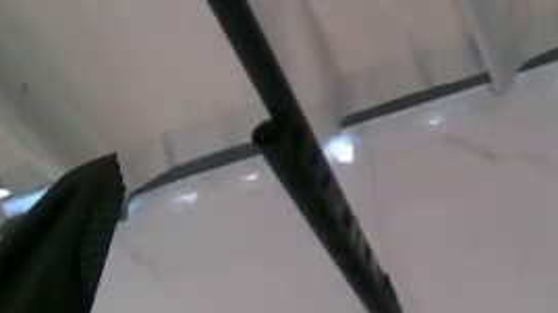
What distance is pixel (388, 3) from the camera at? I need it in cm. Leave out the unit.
133.9

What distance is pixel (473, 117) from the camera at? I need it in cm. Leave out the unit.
138.6

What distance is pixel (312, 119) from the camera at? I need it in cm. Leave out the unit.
144.3

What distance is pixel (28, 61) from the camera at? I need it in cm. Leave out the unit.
138.8

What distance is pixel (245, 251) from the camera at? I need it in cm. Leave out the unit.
139.7

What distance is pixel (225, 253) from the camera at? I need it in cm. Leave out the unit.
141.6

